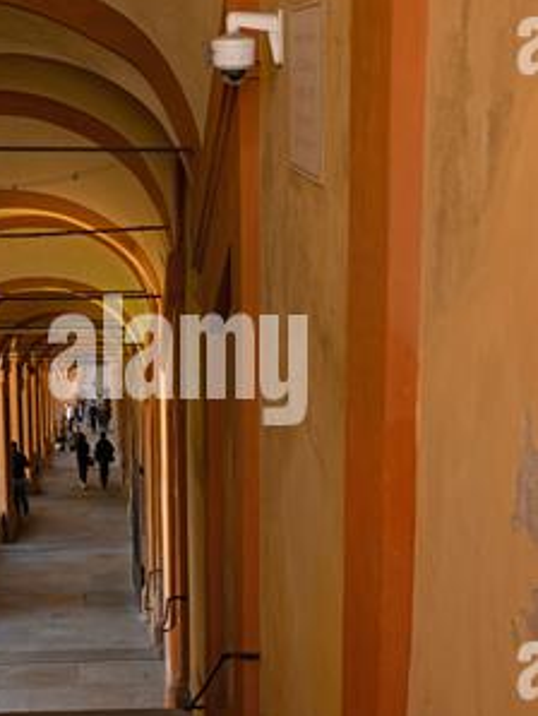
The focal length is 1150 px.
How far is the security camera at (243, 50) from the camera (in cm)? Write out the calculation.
Edge pixels: (210, 46), (284, 46)
Actual size ≈ 23.6 cm
Apparent size = 284 - 210 = 74 px
Distance from the camera = focal length * actual size / apparent size = 1150 * 23.6 / 74 = 366.8 cm
